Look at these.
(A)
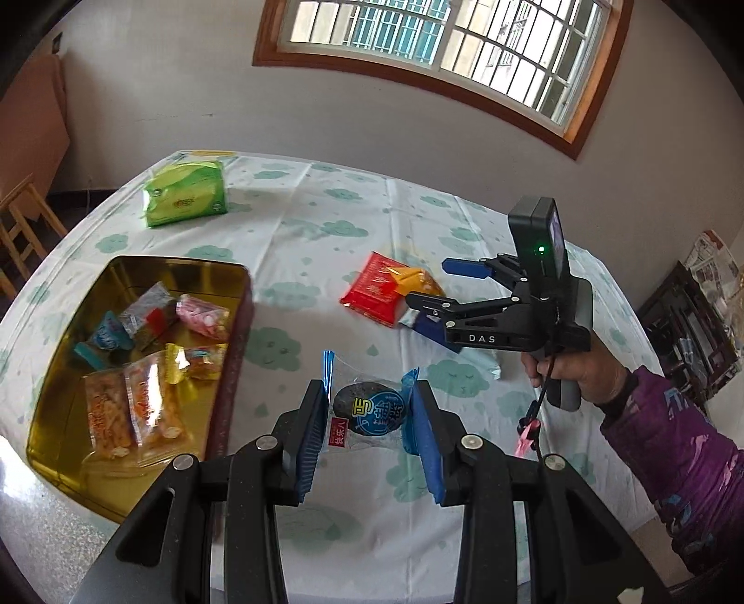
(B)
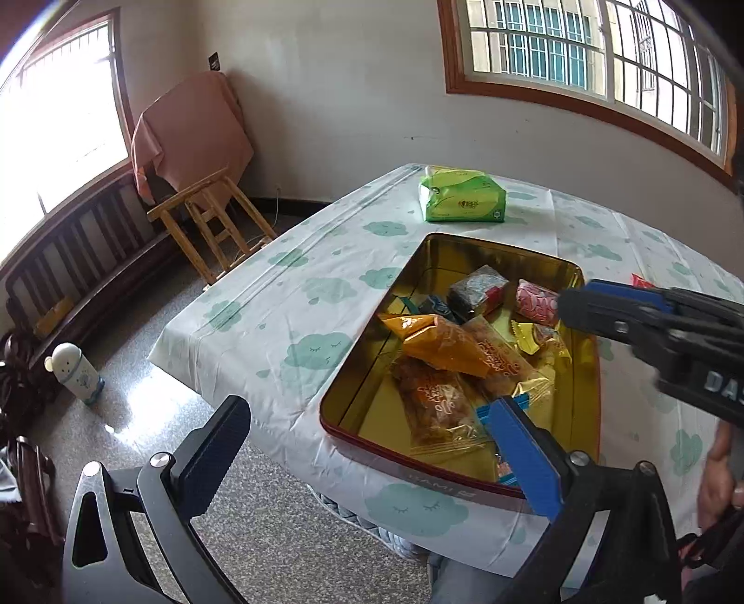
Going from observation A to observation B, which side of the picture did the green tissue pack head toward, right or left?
right
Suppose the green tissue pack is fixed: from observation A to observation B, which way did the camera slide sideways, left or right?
left
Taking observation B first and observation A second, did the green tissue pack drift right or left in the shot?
left
